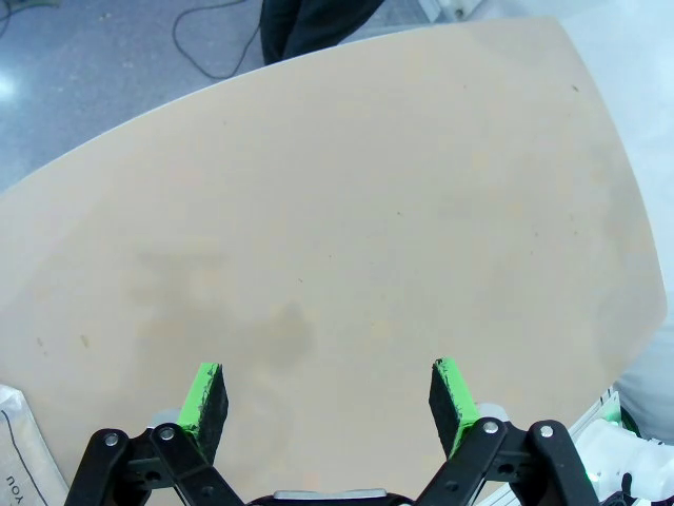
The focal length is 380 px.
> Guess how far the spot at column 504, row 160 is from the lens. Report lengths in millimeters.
429 mm
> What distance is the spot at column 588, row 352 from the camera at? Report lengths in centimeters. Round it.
45 cm
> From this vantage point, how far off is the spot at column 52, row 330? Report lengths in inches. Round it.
12 in
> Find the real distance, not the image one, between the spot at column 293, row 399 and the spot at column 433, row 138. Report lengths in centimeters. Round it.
32 cm
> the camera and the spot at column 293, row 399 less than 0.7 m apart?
yes
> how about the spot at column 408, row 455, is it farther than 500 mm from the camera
no
